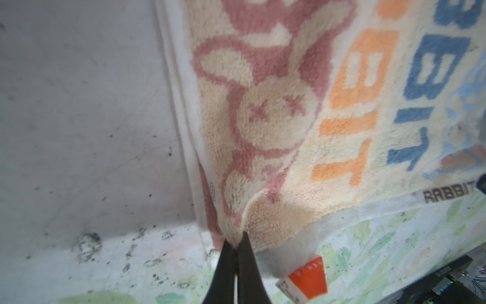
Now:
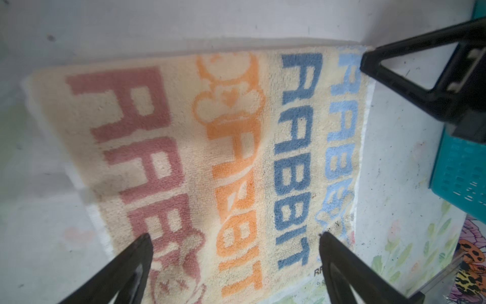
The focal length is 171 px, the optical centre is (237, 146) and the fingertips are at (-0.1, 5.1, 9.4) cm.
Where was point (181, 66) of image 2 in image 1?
out of view
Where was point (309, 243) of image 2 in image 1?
[429, 138]
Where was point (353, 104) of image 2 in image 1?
out of view
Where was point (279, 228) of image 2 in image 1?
[407, 94]
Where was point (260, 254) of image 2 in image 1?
[376, 127]
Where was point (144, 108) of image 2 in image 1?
out of view
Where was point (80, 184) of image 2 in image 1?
out of view
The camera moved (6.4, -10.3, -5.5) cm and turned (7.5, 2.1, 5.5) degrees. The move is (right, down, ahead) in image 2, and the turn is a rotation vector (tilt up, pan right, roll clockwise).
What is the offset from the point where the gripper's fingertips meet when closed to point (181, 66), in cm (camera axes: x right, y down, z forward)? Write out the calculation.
In image 1: out of view, so can't triangulate
Depth by eye ≈ 11.4 cm
Right of the camera ≈ -3.7 cm
Down from the camera ≈ -5.0 cm
Offset = (right, down, depth) − fingertips = (-3.7, -5.0, 11.4) − (-0.1, 5.1, 9.4) = (-3.6, -10.1, 2.0) cm
Between the fingers? no
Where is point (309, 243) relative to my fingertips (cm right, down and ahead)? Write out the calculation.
In image 1: (429, 138)
Lens distortion: small
With the camera's turn undone = (429, 138) rotated by (-7.5, -2.1, -5.5) degrees = (414, 143)
Parallax in x = 414 − 309 = 105 px
Pixels from centre = 414 − 237 = 177 px
Depth = (focal length × move right − pixels from centre × move ahead) / parallax = (171 × 6.4 − 177 × (-5.5)) / 105 = (1094.4 − (-973.5)) / 105 = 2067.9 / 105 = 19.7 cm
Right of the camera ≈ 8.4 cm
Down from the camera ≈ 10.6 cm
Offset = (right, down, depth) − fingertips = (8.4, 10.6, 19.7) − (-0.1, 5.1, 9.4) = (8.5, 5.5, 10.3) cm
Between the fingers? no
